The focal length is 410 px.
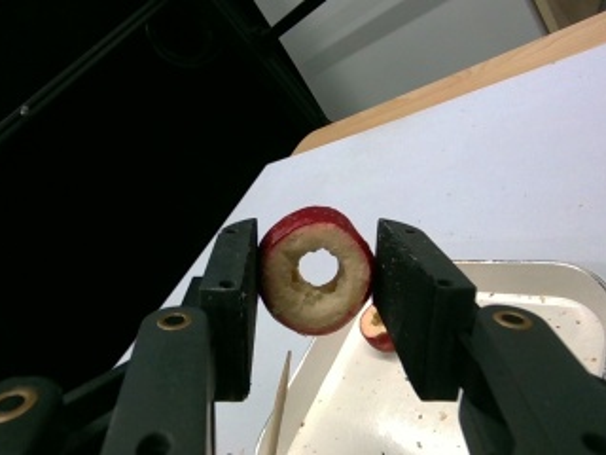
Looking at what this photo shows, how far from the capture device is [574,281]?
0.597 ft

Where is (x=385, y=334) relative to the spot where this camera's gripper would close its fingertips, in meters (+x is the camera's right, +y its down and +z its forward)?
(0.041, 0.048, 0.108)

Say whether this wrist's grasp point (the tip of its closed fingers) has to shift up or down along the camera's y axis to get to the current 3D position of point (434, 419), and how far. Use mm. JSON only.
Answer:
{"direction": "down", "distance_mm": 79}

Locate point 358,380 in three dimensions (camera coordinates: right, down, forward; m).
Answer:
(0.031, 0.086, 0.233)

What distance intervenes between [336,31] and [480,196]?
4.968 ft

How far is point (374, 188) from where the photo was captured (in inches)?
14.89

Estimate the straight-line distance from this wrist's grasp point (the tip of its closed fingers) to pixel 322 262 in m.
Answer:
0.24

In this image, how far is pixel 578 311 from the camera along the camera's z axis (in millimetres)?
182

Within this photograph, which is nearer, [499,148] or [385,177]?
[499,148]

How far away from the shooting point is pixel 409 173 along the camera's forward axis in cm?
35.7

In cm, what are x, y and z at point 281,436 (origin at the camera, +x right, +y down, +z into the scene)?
(-1.3, 11.9, 23.2)

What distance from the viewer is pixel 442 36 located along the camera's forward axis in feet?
4.69

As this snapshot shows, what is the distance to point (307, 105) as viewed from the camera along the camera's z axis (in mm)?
1447

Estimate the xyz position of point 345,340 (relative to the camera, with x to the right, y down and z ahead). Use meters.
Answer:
(0.027, 0.072, 0.263)

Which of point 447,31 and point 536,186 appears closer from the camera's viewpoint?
point 536,186

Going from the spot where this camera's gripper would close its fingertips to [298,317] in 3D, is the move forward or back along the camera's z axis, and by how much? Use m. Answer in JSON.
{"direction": "back", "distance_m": 0.029}

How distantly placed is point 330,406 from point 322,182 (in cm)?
27.3

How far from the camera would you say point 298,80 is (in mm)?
1447

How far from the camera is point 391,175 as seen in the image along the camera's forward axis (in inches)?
14.73

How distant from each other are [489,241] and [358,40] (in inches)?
59.76

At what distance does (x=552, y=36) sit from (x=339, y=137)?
0.847 feet

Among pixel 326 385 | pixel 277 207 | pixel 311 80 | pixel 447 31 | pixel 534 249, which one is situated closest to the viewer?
pixel 534 249

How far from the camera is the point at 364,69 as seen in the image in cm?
164.1

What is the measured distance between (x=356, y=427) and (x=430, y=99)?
0.37 m

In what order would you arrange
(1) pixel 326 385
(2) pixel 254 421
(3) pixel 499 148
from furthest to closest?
(3) pixel 499 148 → (2) pixel 254 421 → (1) pixel 326 385

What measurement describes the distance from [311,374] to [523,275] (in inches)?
5.10

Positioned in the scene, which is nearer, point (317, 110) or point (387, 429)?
point (387, 429)
